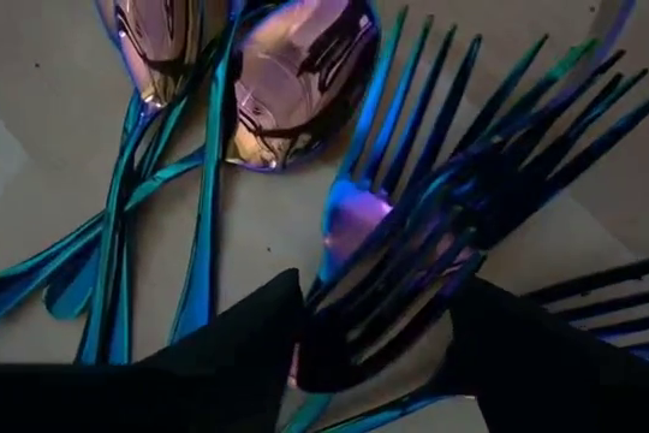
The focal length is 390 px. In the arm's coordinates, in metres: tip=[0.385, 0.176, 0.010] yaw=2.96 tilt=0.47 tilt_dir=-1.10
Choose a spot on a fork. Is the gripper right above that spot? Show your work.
Fork: pixel (451, 229)
Spot straight below the gripper: (370, 284)
Offset right in the picture ≈ 0.021 m
Offset up in the picture ≈ 0.016 m
Picture right, in the arm's axes = (cos(yaw), sin(yaw)) = (cos(2.96), sin(2.96)) = (-0.984, 0.181)
Picture up, in the arm's axes = (-sin(yaw), cos(yaw)) = (-0.181, -0.984)
Move = offset right · picture right + offset up · picture up = 0.021 · (-0.984, 0.181) + 0.016 · (-0.181, -0.984) = (-0.024, -0.012) m
Target = tip + move = (0.385, 0.176) + (-0.024, -0.012) = (0.361, 0.164) m
Distance to move = √((-0.024)² + (-0.012)²) = 0.027 m
Lined up (within 0.02 m)? 0.027 ≥ 0.02, so no
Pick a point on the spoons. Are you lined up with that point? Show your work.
Spoons: pixel (296, 72)
Spot straight below the gripper: (370, 284)
Offset right in the picture ≈ -0.020 m
Offset up in the picture ≈ 0.060 m
Picture right, in the arm's axes = (cos(yaw), sin(yaw)) = (cos(2.96), sin(2.96)) = (-0.984, 0.181)
Picture up, in the arm's axes = (-sin(yaw), cos(yaw)) = (-0.181, -0.984)
Move = offset right · picture right + offset up · picture up = -0.020 · (-0.984, 0.181) + 0.060 · (-0.181, -0.984) = (0.009, -0.063) m
Target = tip + move = (0.385, 0.176) + (0.009, -0.063) = (0.394, 0.113) m
Distance to move = √(0.009² + (-0.063)²) = 0.064 m
Lined up (within 0.02 m)? 0.064 ≥ 0.02, so no
